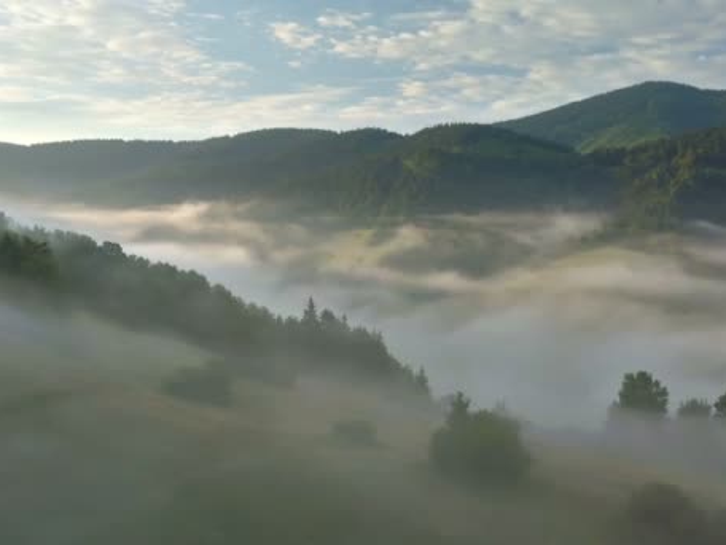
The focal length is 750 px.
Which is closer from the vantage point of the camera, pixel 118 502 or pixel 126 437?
pixel 118 502

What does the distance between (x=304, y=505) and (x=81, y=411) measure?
53.0ft

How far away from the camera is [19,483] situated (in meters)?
36.7

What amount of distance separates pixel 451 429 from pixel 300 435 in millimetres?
10664

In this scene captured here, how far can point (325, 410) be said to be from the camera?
2680 inches

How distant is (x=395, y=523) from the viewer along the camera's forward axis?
1596 inches

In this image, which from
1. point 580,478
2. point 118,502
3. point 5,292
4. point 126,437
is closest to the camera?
point 118,502

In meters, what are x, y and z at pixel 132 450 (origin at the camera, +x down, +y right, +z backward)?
(10.15, -13.16, -42.93)

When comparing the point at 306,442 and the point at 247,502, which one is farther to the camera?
the point at 306,442

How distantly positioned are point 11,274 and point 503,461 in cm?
5581

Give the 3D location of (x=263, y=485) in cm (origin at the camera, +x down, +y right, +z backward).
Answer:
(1174, -550, -4158)

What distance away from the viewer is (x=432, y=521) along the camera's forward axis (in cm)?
4206

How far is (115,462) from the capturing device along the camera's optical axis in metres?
41.0

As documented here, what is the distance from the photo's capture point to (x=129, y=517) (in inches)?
1401

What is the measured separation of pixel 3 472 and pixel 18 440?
3.85 meters

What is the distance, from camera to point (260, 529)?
3665cm

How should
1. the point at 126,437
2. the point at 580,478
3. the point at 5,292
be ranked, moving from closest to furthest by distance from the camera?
the point at 126,437
the point at 580,478
the point at 5,292

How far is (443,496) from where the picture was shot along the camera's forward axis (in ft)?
152

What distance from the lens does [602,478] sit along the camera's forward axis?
5508 centimetres

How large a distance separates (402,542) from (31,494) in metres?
18.3

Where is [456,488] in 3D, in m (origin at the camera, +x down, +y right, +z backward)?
(13.73, 5.92, -48.09)

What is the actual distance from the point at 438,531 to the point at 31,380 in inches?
1141

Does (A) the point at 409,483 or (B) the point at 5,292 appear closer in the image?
(A) the point at 409,483
